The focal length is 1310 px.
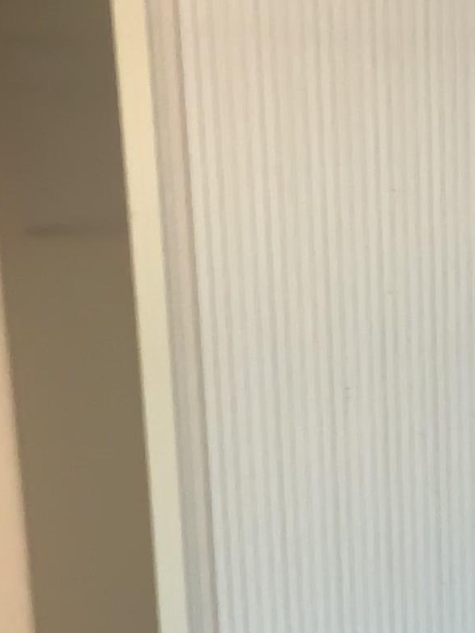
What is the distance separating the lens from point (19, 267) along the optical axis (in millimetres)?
1480

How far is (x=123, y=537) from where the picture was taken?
4.13ft

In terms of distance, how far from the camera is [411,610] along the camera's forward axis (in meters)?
1.32

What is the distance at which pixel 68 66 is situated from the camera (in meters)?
1.25

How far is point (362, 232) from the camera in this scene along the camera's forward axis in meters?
1.26

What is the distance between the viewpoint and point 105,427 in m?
1.27

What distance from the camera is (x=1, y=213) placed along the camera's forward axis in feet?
4.98

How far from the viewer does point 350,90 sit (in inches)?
48.8
